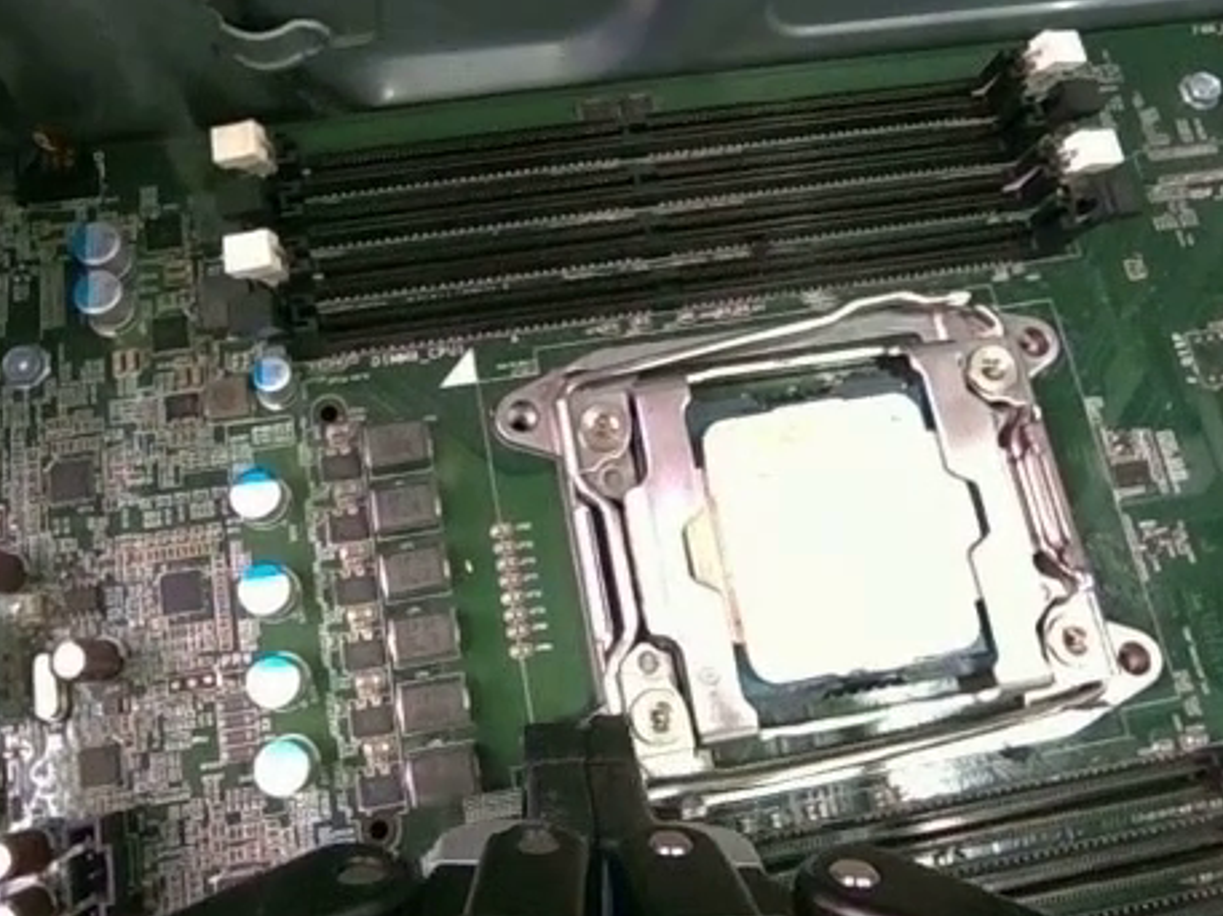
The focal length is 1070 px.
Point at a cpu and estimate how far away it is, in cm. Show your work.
Location: (841, 531)
Edges: (826, 400), (869, 670)
Size in pixels = sqrt((869 - 826)^2 + (670 - 400)^2) = 273 px
True size ≈ 4.3 cm
Distance = focal length * true size / size in pixels = 1070 * 4.3 / 273 = 16.9 cm
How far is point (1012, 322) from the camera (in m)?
0.191
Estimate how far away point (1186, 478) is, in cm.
18.6
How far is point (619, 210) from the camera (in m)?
0.194
